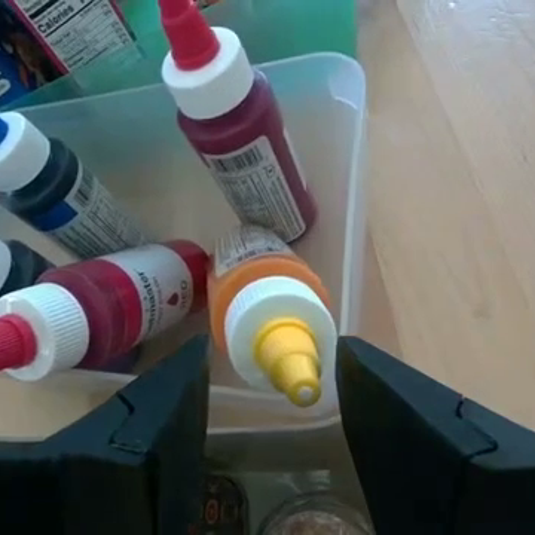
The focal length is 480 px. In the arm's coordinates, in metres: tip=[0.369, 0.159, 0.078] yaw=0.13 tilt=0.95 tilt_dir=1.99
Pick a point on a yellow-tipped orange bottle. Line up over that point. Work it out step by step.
Yellow-tipped orange bottle: at (271, 321)
Spot straight below the gripper: (271, 356)
Offset right in the image ≈ 0.001 m
Offset up in the image ≈ 0.009 m
Image right, in the arm's axes = (cos(yaw), sin(yaw)) = (cos(0.13), sin(0.13)) = (0.992, 0.130)
Image up, in the arm's axes = (-sin(yaw), cos(yaw)) = (-0.130, 0.992)
Move = offset right · image right + offset up · image up = 0.001 · (0.992, 0.130) + 0.009 · (-0.130, 0.992) = (0.000, 0.009) m
Target = tip + move = (0.369, 0.159) + (0.000, 0.009) = (0.369, 0.168) m
Distance to move = √(0.000² + 0.009²) = 0.009 m
Lined up to begin with (within 0.02 m)? 0.009 < 0.02, so yes
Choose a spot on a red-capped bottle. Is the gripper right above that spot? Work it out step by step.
Red-capped bottle: at (82, 311)
Spot straight below the gripper: (271, 356)
Offset right in the image ≈ -0.059 m
Offset up in the image ≈ 0.025 m
Image right, in the arm's axes = (cos(yaw), sin(yaw)) = (cos(0.13), sin(0.13)) = (0.992, 0.130)
Image up, in the arm's axes = (-sin(yaw), cos(yaw)) = (-0.130, 0.992)
Move = offset right · image right + offset up · image up = -0.059 · (0.992, 0.130) + 0.025 · (-0.130, 0.992) = (-0.062, 0.017) m
Target = tip + move = (0.369, 0.159) + (-0.062, 0.017) = (0.307, 0.176) m
Distance to move = √((-0.062)² + 0.017²) = 0.064 m
Lined up (within 0.02 m)? 0.064 ≥ 0.02, so no
